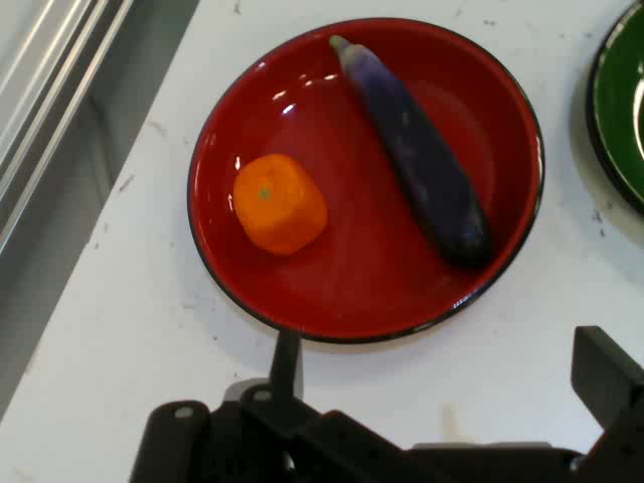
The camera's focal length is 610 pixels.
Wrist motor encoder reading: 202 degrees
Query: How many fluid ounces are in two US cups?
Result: Two US cups contain 16 US fluid ounces.
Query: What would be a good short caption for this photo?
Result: An eggplant and a small orange fruit sit in a red dish on a white surface.
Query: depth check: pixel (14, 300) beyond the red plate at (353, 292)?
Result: yes
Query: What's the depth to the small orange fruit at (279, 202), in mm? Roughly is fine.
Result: around 402 mm
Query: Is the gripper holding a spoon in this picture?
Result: No, it isn't.
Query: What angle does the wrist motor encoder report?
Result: 202 degrees
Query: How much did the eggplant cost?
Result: I can't tell the eggplant's price from a photo.
